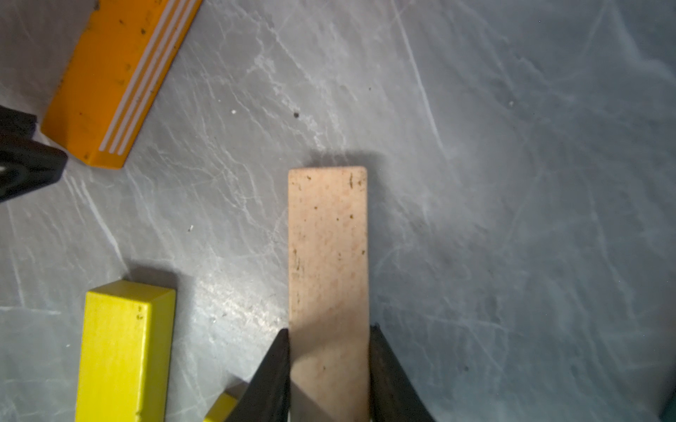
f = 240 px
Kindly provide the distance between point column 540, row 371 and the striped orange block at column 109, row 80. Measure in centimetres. About 20.4 cm.
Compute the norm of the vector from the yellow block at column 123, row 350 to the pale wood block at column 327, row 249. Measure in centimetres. About 9.2 cm.
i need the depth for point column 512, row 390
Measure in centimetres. About 9.5 cm.
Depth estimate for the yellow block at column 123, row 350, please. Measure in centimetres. About 9.5 cm.
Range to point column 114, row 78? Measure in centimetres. About 9.5 cm.
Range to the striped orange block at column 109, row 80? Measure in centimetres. About 9.5 cm.
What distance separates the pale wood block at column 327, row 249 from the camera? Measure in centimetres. About 8.3 cm.
